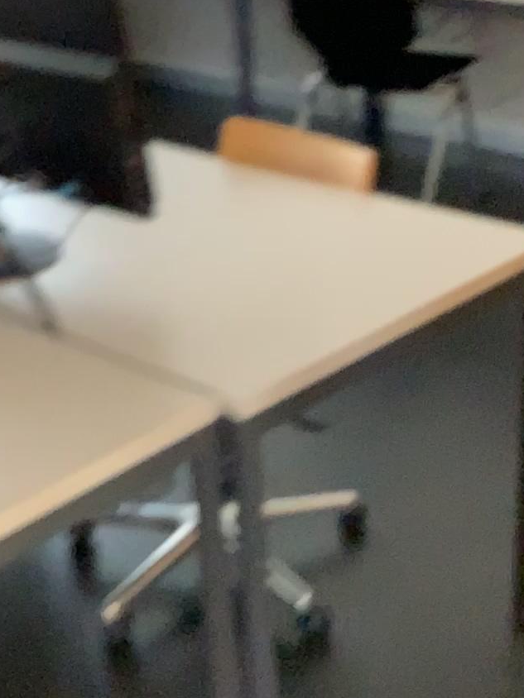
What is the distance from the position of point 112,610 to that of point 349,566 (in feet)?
1.52

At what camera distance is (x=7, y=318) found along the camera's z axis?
1890 mm

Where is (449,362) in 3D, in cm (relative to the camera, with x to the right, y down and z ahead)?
(47, 3, 337)

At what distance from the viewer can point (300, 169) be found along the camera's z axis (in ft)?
8.05

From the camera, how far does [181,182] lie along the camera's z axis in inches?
95.7

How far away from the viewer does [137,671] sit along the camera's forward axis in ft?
7.58

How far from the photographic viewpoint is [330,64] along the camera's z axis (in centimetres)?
433

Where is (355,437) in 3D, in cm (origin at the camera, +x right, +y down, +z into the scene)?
(21, 20, 298)

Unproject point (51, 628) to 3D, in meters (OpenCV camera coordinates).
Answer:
(-0.38, 0.51, 2.42)

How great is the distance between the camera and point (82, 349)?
178cm

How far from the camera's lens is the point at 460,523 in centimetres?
270

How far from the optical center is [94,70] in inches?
76.2

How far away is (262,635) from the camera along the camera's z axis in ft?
6.08
